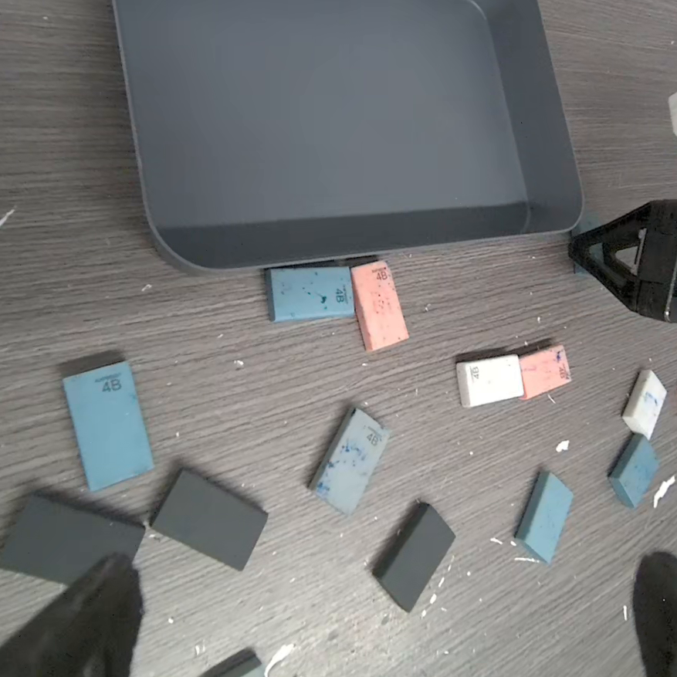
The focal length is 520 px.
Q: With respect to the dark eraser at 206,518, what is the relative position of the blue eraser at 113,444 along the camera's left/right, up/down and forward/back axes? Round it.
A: 3cm left, 3cm up, 1cm back
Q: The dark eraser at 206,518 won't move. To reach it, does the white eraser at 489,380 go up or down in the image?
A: down
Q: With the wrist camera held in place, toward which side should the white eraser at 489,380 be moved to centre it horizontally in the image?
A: left
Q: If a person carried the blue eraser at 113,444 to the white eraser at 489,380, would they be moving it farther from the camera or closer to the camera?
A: farther
